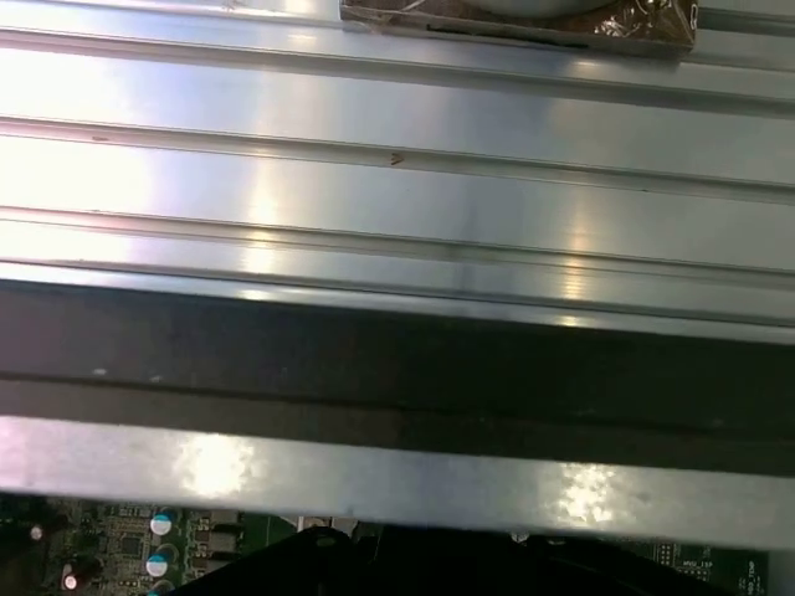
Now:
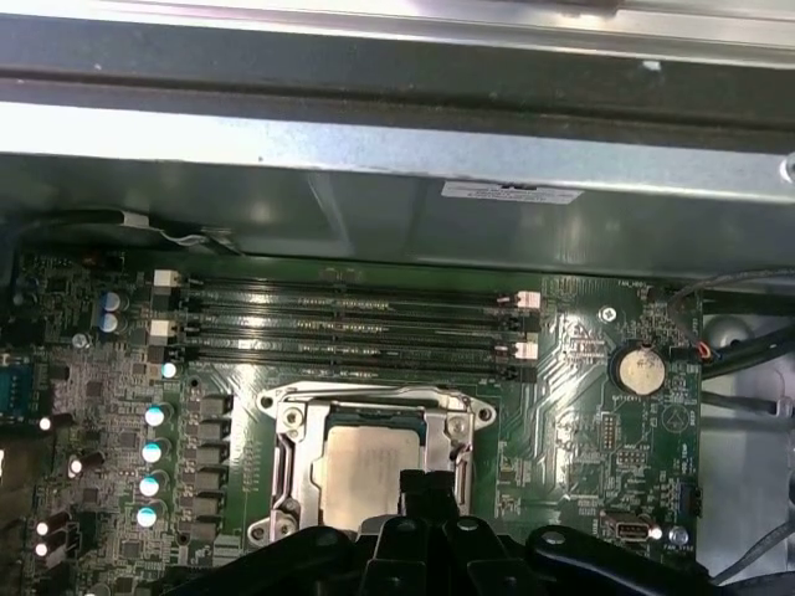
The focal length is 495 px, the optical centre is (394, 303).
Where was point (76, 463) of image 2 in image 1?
[70, 579]
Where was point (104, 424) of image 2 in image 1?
[104, 527]
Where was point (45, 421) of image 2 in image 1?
[37, 530]
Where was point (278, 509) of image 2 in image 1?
out of view
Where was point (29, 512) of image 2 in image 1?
out of view
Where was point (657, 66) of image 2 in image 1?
moved
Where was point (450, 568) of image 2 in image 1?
on the gripper
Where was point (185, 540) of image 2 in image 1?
out of view
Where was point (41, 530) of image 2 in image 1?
out of view
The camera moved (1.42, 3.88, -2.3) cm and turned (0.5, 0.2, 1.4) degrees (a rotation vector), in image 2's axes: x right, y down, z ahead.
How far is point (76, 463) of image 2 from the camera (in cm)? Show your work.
Same point in image 1: (70, 579)
Lens distortion: small
Corrected for the turn = (70, 579) rotated by (-0.5, -0.2, -1.4) degrees = (73, 593)
Disparity in y = 593 - 463 = 130 px
Pixels from centre = 593 - 303 = 290 px
Depth = (focal length * move down - pixels from centre * move ahead) / disparity = (495 * 3.88 - 290 * (-2.3)) / 130 = (1920.6 - (-667)) / 130 = 2587.6 / 130 = 19.9 cm
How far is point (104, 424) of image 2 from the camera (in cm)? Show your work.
Same point in image 1: (104, 527)
Lens distortion: small
Corrected for the turn = (104, 527) rotated by (-0.5, -0.2, -1.4) degrees = (106, 540)
Disparity in y = 540 - 424 = 116 px
Pixels from centre = 540 - 303 = 237 px
Depth = (focal length * move down - pixels from centre * move ahead) / disparity = (495 * 3.88 - 237 * (-2.3)) / 116 = (1920.6 - (-545.1)) / 116 = 2465.7 / 116 = 21.3 cm
